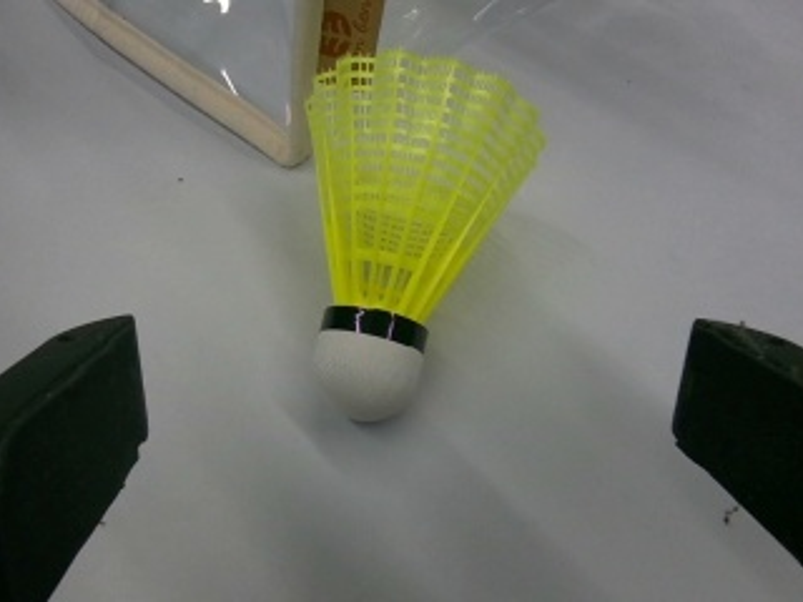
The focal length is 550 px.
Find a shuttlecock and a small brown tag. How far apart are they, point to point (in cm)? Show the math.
Shuttlecock: pixel (400, 252), depth ~ 12.5 cm
Small brown tag: pixel (352, 31), depth ~ 15.5 cm
Gap in the image plane ~ 6.7 cm
Depth gap = 15.5 - 12.5 = 3.0 cm
Straight-line distance = sqrt(gap in the image plane**2 + depth gap**2) = sqrt(6.7**2 + 3.0**2) = 7.3 cm
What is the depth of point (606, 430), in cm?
13.7
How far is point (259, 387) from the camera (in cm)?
14.4
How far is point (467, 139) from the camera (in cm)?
12.4
